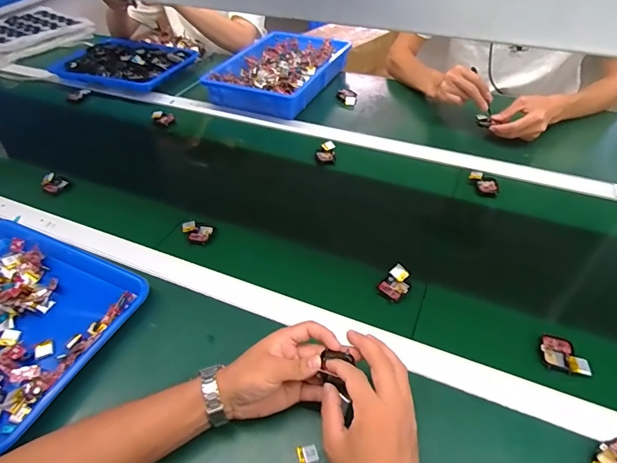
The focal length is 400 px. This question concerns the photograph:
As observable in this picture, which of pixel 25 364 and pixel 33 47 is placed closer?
pixel 25 364

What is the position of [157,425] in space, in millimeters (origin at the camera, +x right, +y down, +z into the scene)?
(-146, 187, 390)

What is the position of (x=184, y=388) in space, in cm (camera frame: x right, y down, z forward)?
(-12.7, 16.1, 41.3)

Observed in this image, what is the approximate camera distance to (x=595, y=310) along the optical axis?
0.82 metres

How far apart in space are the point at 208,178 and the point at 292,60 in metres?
0.62

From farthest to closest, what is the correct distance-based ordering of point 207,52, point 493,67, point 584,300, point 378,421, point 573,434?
1. point 207,52
2. point 493,67
3. point 584,300
4. point 573,434
5. point 378,421

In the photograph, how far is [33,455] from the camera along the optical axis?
362 millimetres

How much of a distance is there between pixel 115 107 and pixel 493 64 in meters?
0.93

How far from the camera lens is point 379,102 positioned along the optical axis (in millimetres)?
952

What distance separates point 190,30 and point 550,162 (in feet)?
3.27

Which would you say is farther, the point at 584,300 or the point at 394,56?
the point at 394,56

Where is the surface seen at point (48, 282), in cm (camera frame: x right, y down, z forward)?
(-36.5, 7.2, 56.7)

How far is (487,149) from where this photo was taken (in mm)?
830

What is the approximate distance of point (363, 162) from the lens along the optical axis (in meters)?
0.78

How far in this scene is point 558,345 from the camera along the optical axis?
1.602 feet

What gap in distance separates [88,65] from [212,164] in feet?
1.61

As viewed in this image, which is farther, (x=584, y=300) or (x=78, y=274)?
(x=584, y=300)

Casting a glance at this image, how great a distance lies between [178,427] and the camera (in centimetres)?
39.5

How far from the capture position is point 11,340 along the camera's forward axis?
1.656ft

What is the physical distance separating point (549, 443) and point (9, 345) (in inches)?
24.73

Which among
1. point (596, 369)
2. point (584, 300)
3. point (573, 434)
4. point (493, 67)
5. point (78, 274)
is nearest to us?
point (573, 434)

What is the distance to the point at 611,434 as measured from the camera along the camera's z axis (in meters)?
0.41

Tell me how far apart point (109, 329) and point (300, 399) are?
0.25 metres
